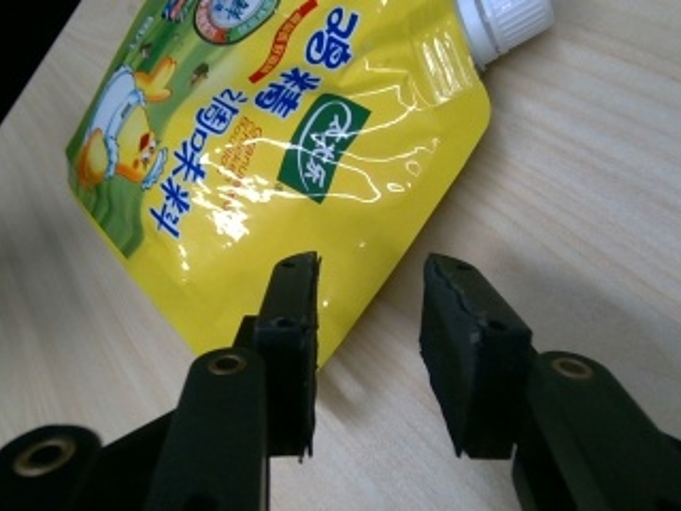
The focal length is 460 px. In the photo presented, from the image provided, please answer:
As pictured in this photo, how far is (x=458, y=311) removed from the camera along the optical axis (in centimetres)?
7.8

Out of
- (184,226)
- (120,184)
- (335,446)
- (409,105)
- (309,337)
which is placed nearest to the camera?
(309,337)

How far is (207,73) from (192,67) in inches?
0.44

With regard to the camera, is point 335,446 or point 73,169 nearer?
point 335,446

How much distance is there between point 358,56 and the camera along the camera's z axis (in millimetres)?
132

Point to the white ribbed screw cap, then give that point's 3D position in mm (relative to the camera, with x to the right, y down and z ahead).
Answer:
[505,22], at (39, -56, 111)

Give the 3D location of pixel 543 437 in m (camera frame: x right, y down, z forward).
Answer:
(0.028, 0.025, 0.064)

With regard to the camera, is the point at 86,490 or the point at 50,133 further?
the point at 50,133

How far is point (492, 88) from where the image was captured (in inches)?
5.46

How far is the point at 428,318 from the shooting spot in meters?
0.093

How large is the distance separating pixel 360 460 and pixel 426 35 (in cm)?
11.1

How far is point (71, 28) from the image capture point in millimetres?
303

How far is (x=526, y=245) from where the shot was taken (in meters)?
0.122

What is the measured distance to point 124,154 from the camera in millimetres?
186

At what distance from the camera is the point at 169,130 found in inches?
6.71

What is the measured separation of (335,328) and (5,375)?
0.652 feet

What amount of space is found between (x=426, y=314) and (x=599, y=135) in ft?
0.228

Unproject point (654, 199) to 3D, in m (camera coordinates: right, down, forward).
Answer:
(0.073, -0.013, 0.110)
